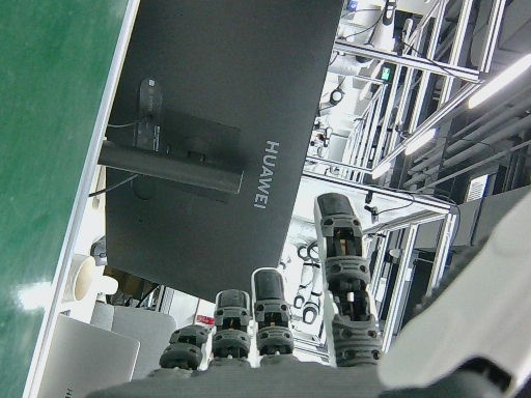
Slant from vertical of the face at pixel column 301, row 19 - 8°
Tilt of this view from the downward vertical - 89°
